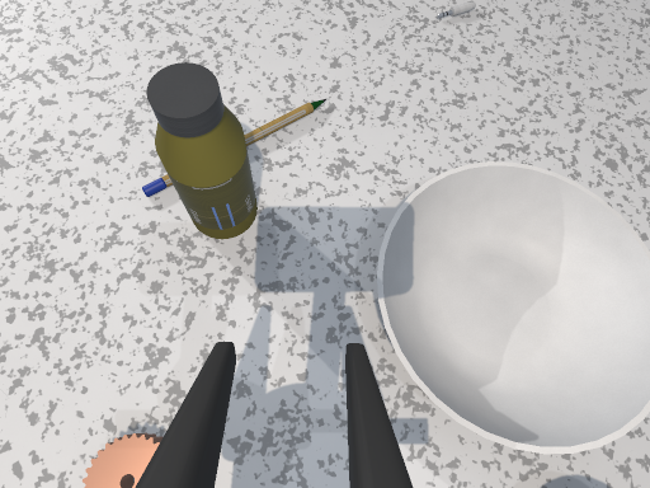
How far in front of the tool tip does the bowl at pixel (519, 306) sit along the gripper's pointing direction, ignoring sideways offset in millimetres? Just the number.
96
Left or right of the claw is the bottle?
left
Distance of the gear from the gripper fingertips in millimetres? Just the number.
127
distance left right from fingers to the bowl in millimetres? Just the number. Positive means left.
-131
